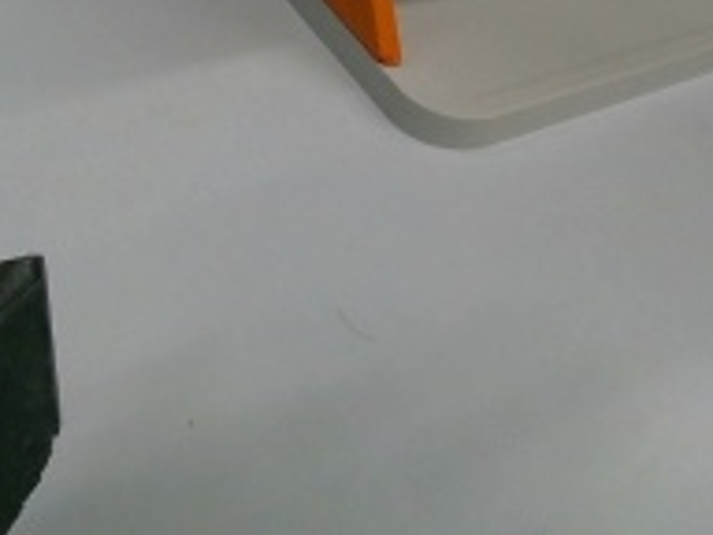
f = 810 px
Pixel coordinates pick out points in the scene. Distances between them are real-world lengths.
[INFO] est. distance the spot at pixel (659, 384) to the spot at pixel (648, 254): 4.2 centimetres.
[INFO] the spot at pixel (529, 83) observed depth: 25.1 centimetres.
[INFO] Euclidean the spot at pixel (529, 83)–the spot at pixel (150, 440): 15.8 centimetres.
[INFO] the spot at pixel (87, 280) to the spot at pixel (217, 410) straight line: 4.6 centimetres.
[INFO] nearer to lens (the spot at pixel (150, 440) / the spot at pixel (648, 254)): The spot at pixel (150, 440).
[INFO] farther of the spot at pixel (217, 410) and the spot at pixel (5, 180): The spot at pixel (5, 180).
[INFO] estimated depth of the spot at pixel (659, 384): 20.0 centimetres.
[INFO] the spot at pixel (87, 280) depth from viewpoint: 19.0 centimetres.
